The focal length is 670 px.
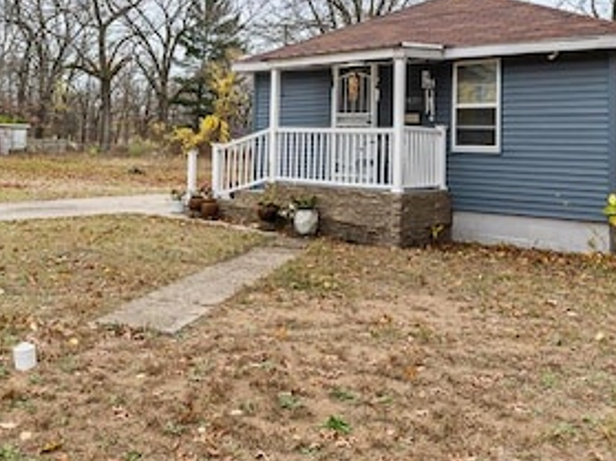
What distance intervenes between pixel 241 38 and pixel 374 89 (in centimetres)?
2732

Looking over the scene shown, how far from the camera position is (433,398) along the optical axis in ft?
13.6

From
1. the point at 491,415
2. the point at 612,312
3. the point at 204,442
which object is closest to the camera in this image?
the point at 204,442

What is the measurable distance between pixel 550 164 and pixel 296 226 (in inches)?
148

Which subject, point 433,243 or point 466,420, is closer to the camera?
point 466,420

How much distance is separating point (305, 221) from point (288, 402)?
6516 millimetres

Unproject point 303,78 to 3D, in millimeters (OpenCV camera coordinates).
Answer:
(-126, -2788, 12250)

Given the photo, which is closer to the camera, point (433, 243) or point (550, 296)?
point (550, 296)

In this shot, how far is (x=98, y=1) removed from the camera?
3660 cm

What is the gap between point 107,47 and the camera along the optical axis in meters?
38.3

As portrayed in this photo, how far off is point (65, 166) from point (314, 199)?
69.6 ft

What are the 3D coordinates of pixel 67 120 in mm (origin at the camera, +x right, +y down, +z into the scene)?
(-18108, -8299, 48185)

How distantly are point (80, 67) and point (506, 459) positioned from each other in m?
37.7

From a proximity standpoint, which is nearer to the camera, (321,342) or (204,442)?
(204,442)

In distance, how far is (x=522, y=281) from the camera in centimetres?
805

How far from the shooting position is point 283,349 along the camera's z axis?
484 centimetres

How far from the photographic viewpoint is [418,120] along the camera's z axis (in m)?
11.3

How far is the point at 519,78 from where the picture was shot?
10.4 meters

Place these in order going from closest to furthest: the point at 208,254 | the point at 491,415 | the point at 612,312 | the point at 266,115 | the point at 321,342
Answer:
1. the point at 491,415
2. the point at 321,342
3. the point at 612,312
4. the point at 208,254
5. the point at 266,115

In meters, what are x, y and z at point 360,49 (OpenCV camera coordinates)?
(0.74, -2.70, 10.09)

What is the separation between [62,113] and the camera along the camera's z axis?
1789 inches

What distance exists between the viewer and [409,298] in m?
6.79

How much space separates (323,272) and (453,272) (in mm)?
1649
